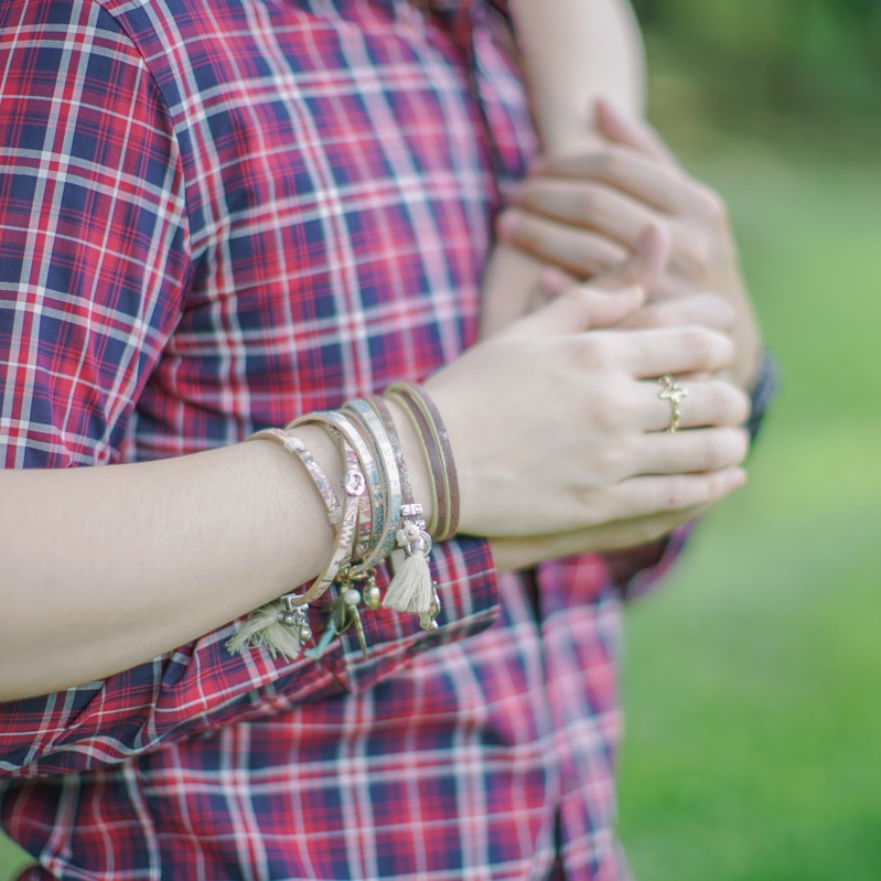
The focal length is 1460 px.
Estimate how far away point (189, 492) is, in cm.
48.2
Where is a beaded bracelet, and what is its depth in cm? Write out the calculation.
Position in the image: (291, 606)
Opposite edges: (272, 651), (344, 444)
Apparent size = sqrt((344 - 272)^2 + (651 - 444)^2) = 219 px
Real size ≈ 7.7 cm
Depth = focal length * real size / apparent size = 1460 * 7.7 / 219 = 51.3 cm
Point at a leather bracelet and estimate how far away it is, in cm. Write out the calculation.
Position in the image: (391, 483)
Opposite edges: (365, 401), (384, 558)
Apparent size = sqrt((384 - 365)^2 + (558 - 401)^2) = 158 px
Real size ≈ 5.6 cm
Depth = focal length * real size / apparent size = 1460 * 5.6 / 158 = 51.7 cm
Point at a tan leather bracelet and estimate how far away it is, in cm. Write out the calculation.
Position in the image: (433, 454)
Opposite edges: (411, 383), (455, 532)
Apparent size = sqrt((455 - 411)^2 + (532 - 383)^2) = 155 px
Real size ≈ 5.6 cm
Depth = focal length * real size / apparent size = 1460 * 5.6 / 155 = 52.7 cm
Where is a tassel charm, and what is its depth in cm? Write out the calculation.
Position in the image: (411, 573)
Opposite edges: (407, 613), (416, 522)
Apparent size = sqrt((416 - 407)^2 + (613 - 522)^2) = 91 px
Real size ≈ 3.2 cm
Depth = focal length * real size / apparent size = 1460 * 3.2 / 91 = 51.3 cm
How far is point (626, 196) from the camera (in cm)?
63.8
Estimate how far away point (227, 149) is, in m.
0.512
